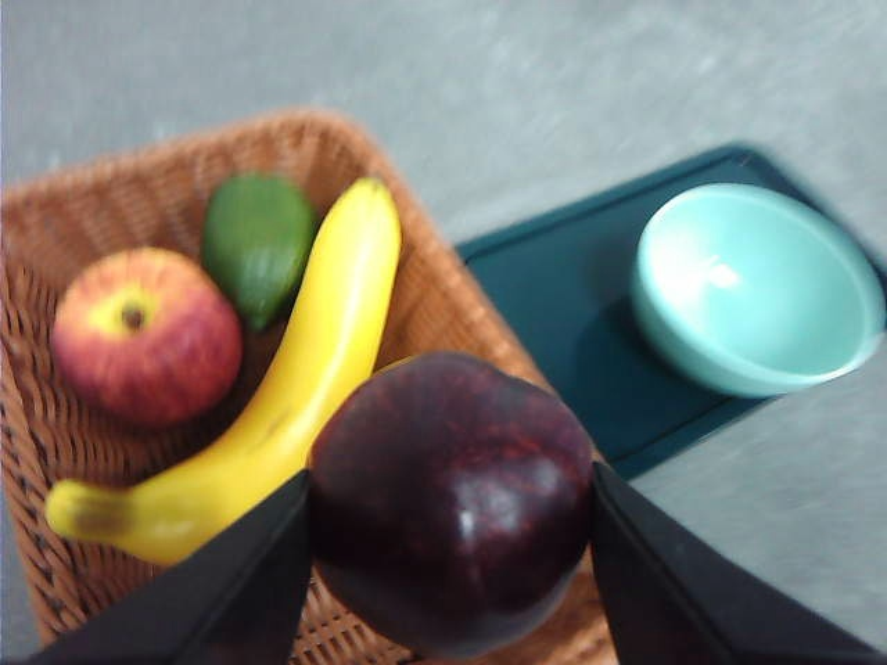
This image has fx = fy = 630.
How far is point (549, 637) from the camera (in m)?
0.225
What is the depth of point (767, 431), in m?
0.339
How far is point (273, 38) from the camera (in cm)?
45.9
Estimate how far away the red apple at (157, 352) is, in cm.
25.1
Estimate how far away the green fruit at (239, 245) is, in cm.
27.7
